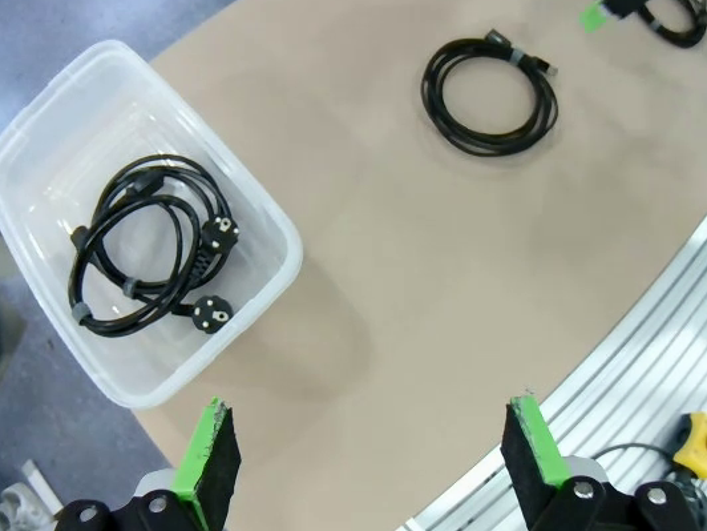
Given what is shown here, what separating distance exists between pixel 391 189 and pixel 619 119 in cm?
30.7

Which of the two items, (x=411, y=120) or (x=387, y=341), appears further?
(x=411, y=120)

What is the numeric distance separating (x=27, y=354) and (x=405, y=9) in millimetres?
1541

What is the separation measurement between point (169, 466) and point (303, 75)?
119.6 cm

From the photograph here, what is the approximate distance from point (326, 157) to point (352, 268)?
12.3cm

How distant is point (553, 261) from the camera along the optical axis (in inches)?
19.05

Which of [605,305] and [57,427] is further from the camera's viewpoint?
[57,427]

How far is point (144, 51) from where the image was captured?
1553mm

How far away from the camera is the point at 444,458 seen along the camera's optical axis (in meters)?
0.45

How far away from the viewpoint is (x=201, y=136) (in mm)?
396

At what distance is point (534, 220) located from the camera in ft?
1.61

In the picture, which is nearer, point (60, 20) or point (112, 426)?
point (112, 426)

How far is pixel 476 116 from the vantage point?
516 millimetres

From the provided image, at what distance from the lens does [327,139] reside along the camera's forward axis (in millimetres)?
512

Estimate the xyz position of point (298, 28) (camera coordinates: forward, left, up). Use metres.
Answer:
(0.542, 0.069, 0.290)

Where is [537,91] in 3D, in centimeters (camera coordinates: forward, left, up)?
(50.9, -21.2, 20.5)

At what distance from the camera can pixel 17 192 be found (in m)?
0.43
